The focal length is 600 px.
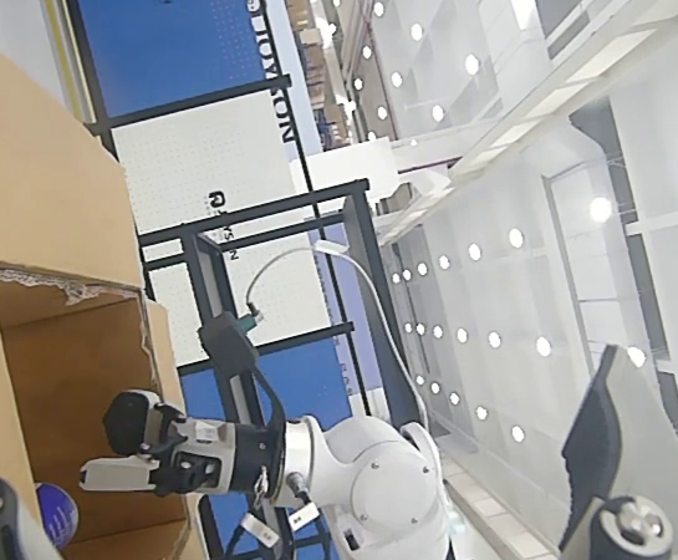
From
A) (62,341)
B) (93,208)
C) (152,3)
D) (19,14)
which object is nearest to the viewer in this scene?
(93,208)

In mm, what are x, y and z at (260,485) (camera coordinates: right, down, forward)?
(-63, 166, 468)

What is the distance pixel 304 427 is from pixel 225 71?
10.813ft

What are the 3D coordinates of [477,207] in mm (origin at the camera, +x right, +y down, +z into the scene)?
(1808, -948, 7998)

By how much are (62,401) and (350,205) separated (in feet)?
2.501

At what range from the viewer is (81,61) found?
3.367 meters

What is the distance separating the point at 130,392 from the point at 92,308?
9.6 cm

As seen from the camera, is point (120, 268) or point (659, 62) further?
point (659, 62)

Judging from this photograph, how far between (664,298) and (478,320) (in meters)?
2.747

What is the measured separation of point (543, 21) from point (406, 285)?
11.390 feet

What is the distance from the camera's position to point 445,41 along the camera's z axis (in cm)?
724.6

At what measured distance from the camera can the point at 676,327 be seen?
17.886 feet

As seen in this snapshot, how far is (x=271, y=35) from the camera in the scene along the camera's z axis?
3.446 meters

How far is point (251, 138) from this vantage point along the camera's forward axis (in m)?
3.445

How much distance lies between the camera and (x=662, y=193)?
17.638 feet

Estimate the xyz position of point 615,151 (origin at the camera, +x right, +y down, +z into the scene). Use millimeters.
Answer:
(2663, -1238, 5914)

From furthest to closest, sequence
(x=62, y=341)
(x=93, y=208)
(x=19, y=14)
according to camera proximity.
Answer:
(x=19, y=14) → (x=62, y=341) → (x=93, y=208)

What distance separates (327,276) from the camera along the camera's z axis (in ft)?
11.417

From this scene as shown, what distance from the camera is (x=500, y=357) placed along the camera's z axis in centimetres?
780.0

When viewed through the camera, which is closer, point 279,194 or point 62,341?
point 62,341

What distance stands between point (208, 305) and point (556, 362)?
6457mm

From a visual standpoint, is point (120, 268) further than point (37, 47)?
No

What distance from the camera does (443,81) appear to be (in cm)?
729.6
